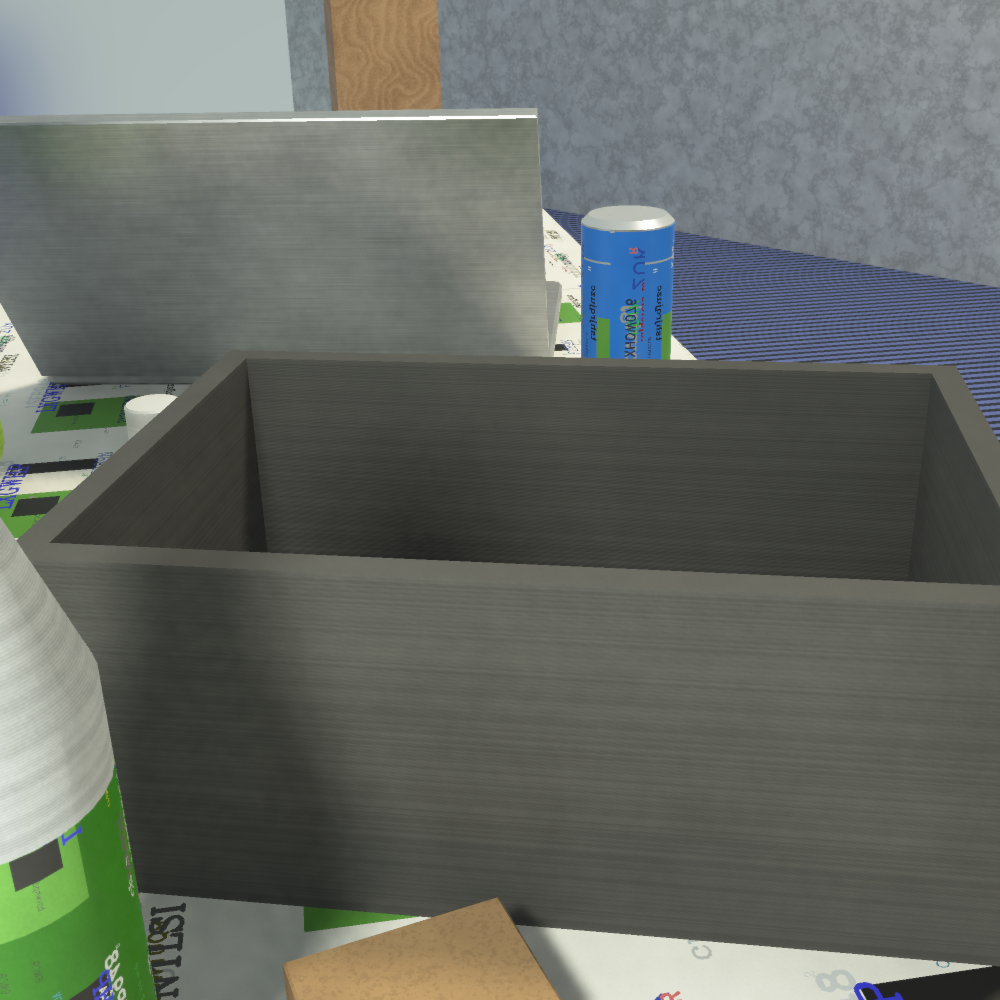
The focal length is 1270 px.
Give me the depth of the laptop at (271, 238). [m] Round it. -> 0.76 metres.
Work out which of point (309, 99) and point (230, 869) is closer to the camera. -> Point (230, 869).
Which is the more distant of point (626, 471) and point (361, 659)? -> Point (626, 471).
Guess how far point (377, 615) is from the lens. [m] Round it. -> 0.36 metres.
What's the distance from my viewpoint to point (967, 705), in m? Round it. -> 0.34 metres.
camera to point (894, 932) distance pls
[m] Round it. -> 0.37 metres.
How far off is point (967, 705) from point (230, 869), in m? Round it. -> 0.23 metres.
Calculate the distance from the laptop at (271, 238) to point (377, 615). [m] Round it. -> 0.46 metres.
